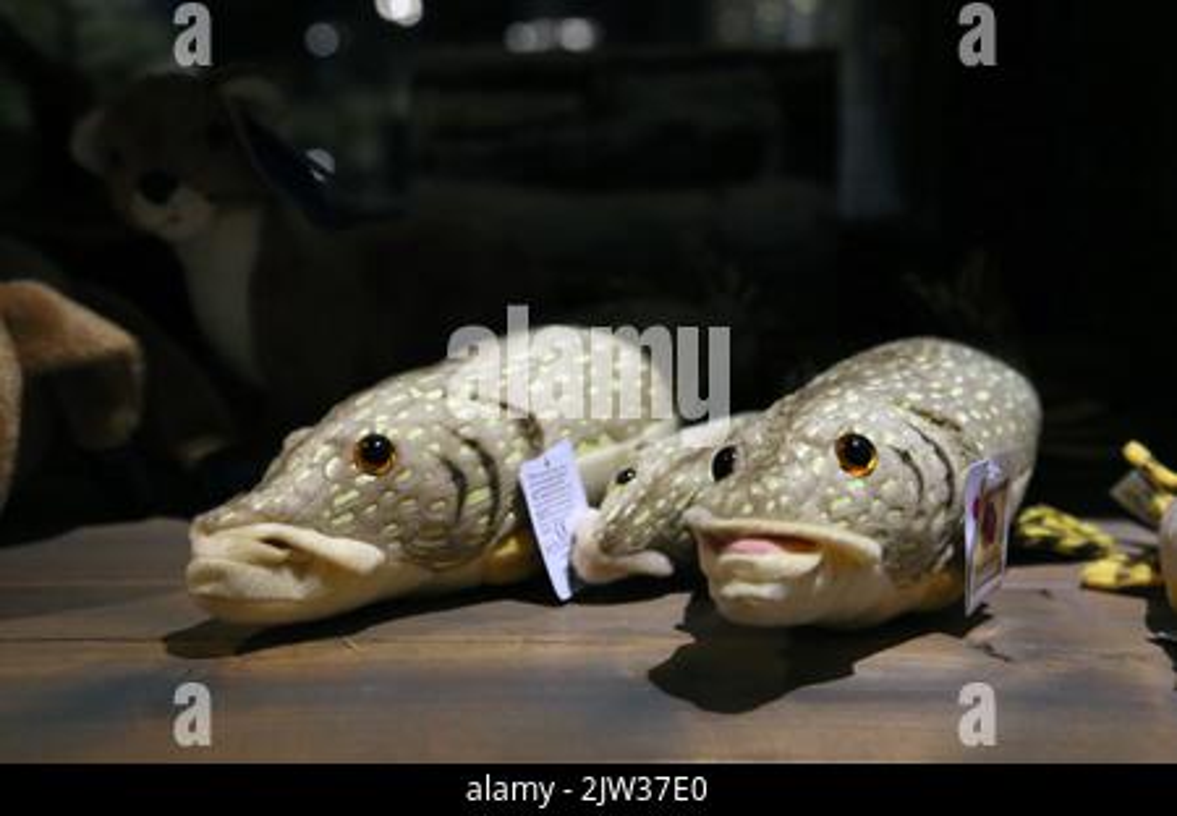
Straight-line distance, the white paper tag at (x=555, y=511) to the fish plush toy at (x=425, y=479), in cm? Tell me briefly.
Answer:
6.9 centimetres or so.
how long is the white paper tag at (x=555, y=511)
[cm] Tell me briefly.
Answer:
Around 6.3 centimetres long.
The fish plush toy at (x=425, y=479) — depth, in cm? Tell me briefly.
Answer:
82.4 centimetres.
